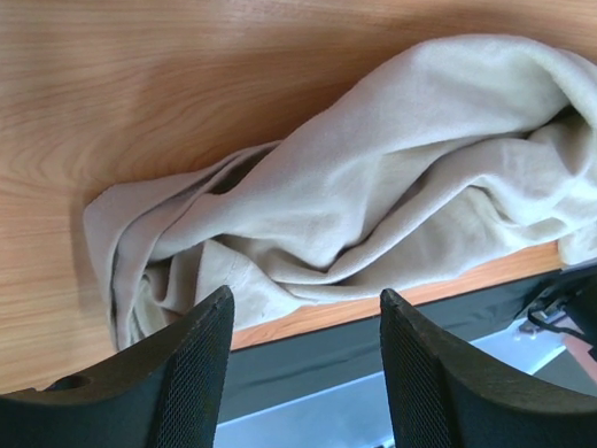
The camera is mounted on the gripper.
1. Can you tell how far the shirt @ (393, 187) is from the camera?
0.186 m
2. Next, the distance between the shirt @ (393, 187) and pixel (187, 341).
0.117 m
3. how far between pixel (420, 18) and pixel (520, 132)
0.076 m
4. In this image, which is closer: pixel (101, 257) or pixel (187, 341)?
Pixel (187, 341)
5. Where along the depth axis is pixel (115, 121), counting from the camera?
0.153 m
